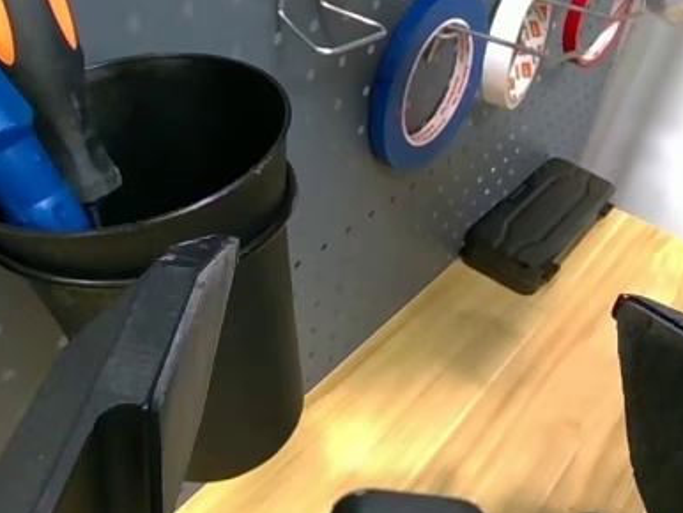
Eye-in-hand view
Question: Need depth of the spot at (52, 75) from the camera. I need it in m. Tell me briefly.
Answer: Relative to the camera, the spot at (52, 75) sits at a depth of 0.189 m.

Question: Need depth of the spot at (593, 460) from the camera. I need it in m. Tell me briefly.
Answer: Relative to the camera, the spot at (593, 460) sits at a depth of 0.501 m.

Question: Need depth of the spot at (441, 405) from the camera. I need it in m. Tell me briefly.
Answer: Relative to the camera, the spot at (441, 405) sits at a depth of 0.533 m.

